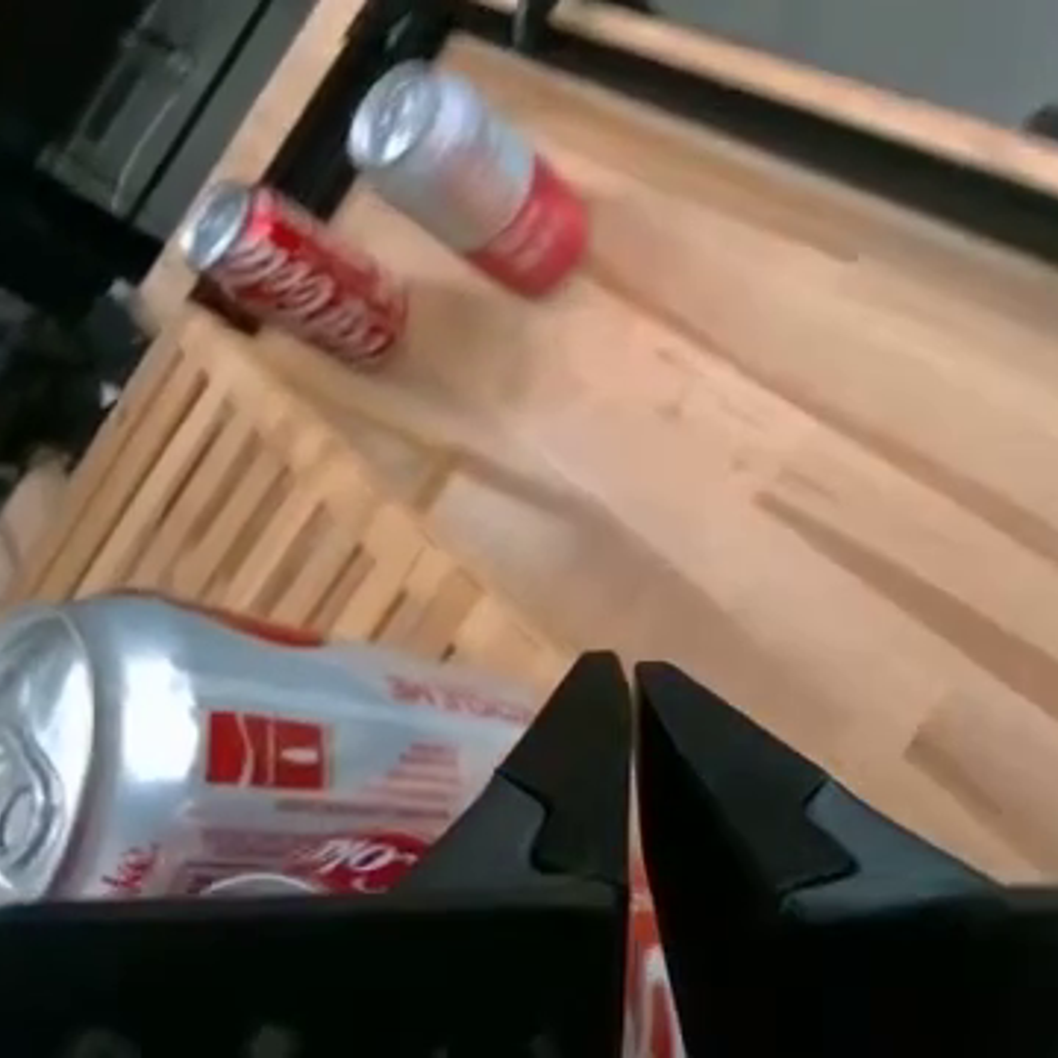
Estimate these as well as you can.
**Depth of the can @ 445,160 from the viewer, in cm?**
42.9 cm.

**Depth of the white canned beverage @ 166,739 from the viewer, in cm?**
13.8 cm.

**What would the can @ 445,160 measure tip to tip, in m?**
0.129 m.

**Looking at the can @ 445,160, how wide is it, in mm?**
64 mm.

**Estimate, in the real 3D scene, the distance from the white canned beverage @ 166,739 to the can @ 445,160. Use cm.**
35.1 cm.

